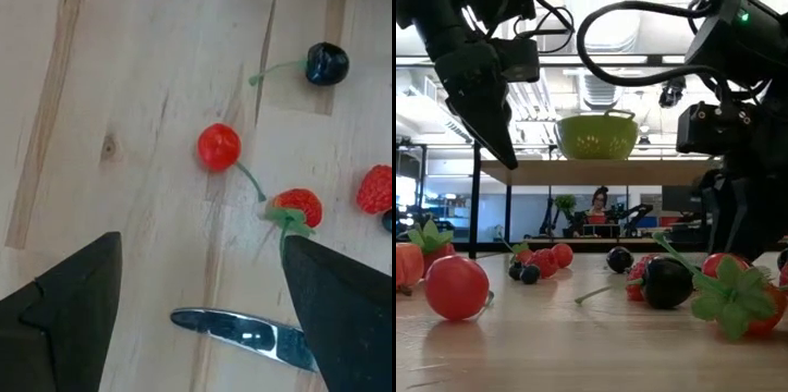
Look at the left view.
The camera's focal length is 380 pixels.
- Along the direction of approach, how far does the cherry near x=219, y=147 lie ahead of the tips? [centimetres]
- Approximately 10.7 cm.
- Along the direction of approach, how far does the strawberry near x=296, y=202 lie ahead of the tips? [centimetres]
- Approximately 9.7 cm.
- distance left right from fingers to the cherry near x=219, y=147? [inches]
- Right: 0.7 in.
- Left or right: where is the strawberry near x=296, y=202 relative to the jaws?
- Right.
